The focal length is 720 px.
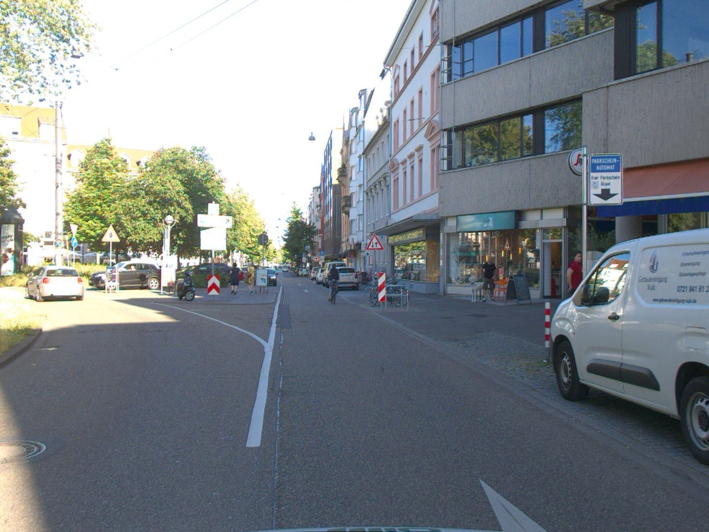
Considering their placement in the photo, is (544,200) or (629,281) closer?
(629,281)

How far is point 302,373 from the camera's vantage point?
9.99 metres

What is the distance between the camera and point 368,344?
13.8 meters

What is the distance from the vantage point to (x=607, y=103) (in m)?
17.3

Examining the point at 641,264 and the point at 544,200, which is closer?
the point at 641,264

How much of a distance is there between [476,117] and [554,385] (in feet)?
78.8

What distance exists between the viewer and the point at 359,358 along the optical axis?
1177cm

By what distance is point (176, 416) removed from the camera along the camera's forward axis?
730cm

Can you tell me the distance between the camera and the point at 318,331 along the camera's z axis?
16539 millimetres

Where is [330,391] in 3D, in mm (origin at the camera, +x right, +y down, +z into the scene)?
(-291, 1429, 8553)

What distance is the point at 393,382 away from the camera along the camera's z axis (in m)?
9.33

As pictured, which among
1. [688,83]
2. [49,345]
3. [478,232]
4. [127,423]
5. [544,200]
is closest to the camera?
[127,423]

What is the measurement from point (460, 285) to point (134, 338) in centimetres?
2057

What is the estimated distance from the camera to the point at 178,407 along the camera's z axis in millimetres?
7636

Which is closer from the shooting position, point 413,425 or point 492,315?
point 413,425

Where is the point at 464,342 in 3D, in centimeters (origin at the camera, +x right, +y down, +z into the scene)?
(218, 146, 1427)

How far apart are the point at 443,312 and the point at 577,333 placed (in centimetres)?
1469

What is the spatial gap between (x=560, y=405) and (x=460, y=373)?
2.33 m

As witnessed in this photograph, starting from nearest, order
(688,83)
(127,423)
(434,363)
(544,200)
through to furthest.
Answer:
1. (127,423)
2. (434,363)
3. (688,83)
4. (544,200)

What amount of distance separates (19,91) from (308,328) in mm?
19149

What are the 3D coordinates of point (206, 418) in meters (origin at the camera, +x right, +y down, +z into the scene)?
(-1.47, 1.44, 7.09)

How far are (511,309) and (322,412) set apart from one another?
16613 millimetres

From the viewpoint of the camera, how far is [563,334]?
882 cm
